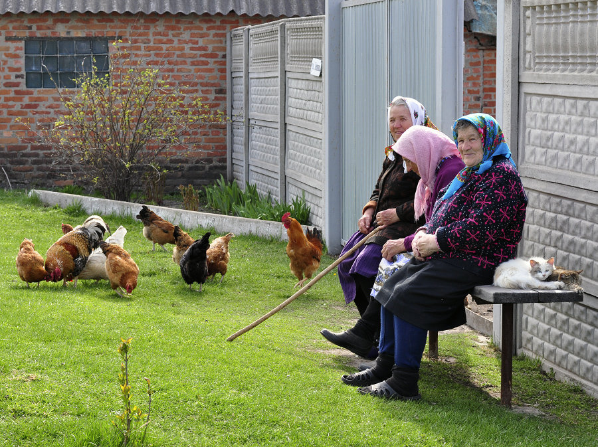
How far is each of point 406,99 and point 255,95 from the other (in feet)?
25.2

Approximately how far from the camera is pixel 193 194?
1258cm

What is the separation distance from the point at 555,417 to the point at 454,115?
2.68 m

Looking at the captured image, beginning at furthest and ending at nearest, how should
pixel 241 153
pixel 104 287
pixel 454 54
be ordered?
pixel 241 153, pixel 104 287, pixel 454 54

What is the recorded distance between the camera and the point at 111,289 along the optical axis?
24.1 ft

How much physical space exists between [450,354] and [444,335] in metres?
0.66

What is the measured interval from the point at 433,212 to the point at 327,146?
14.9 ft

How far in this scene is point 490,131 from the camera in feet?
14.4

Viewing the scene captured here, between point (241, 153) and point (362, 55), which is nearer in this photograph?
point (362, 55)

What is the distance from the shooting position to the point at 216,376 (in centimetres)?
471

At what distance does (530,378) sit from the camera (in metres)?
5.22

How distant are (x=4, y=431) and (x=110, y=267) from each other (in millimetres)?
3194

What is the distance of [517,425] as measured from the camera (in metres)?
4.25

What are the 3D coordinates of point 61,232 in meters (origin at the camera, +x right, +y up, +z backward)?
(-3.13, -0.11, -10.22)

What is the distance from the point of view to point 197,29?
14555 mm

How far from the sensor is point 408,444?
3916 mm

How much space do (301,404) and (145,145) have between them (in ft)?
35.4

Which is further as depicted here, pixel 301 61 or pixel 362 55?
pixel 301 61

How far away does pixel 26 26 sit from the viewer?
14.1 metres

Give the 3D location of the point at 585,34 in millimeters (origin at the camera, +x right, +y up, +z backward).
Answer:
(1766, 1166, -4770)

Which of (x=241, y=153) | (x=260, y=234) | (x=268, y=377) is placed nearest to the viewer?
(x=268, y=377)

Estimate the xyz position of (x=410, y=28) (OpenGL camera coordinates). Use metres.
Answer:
(1.01, 1.76, -6.98)

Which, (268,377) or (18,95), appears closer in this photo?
(268,377)
